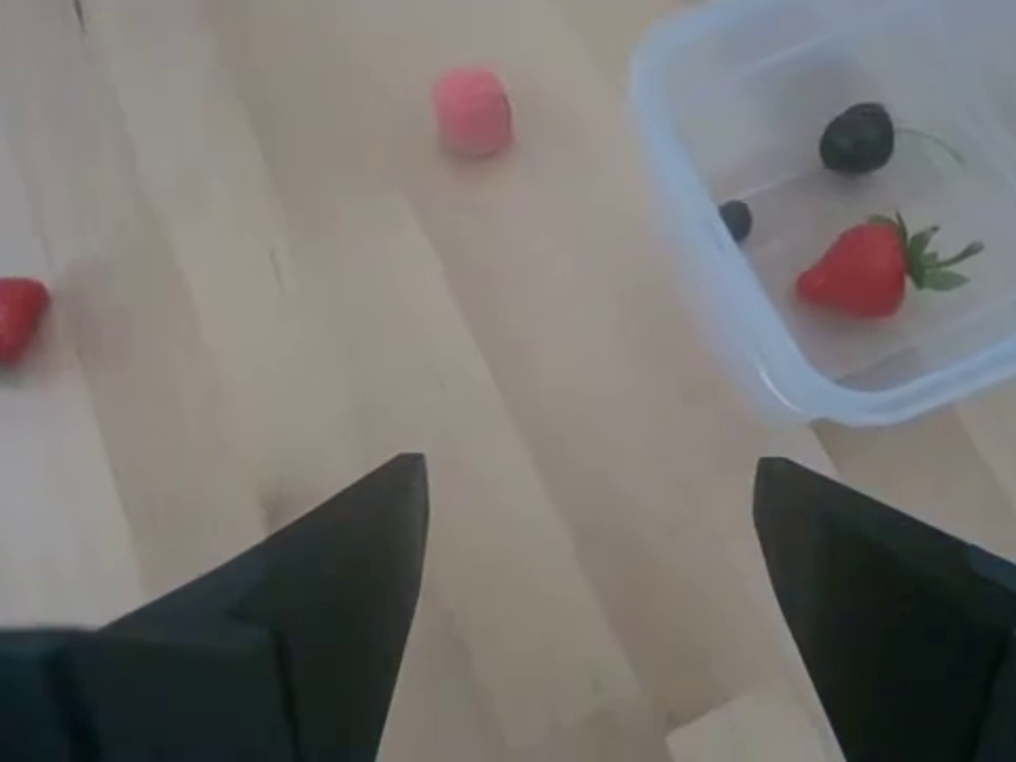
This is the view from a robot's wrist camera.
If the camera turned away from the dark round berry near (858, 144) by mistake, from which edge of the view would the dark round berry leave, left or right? Right
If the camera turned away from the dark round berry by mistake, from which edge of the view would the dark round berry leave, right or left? Right
